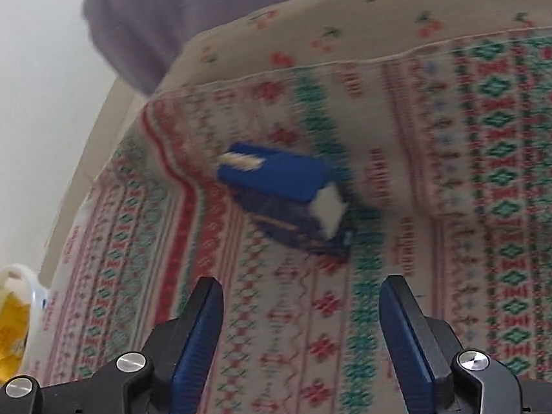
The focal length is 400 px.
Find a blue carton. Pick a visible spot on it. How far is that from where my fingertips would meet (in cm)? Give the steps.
Where the fingertips would meet: pixel (305, 294), depth ≈ 12.9 cm
Blue carton: pixel (283, 199), depth ≈ 18.8 cm
Ahead = object depth - fingertip depth = 18.8 - 12.9 = 5.9 cm
Right of the fingertips ≈ -1.0 cm
Down from the fingertips ≈ -3.0 cm
Straight-line distance = √(ahead² + right² + down²) = √(5.9² + (-1.0)² + (-3.0)²) = 6.7 cm
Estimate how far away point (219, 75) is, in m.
0.213
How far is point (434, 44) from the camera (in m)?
0.161
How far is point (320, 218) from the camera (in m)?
0.191
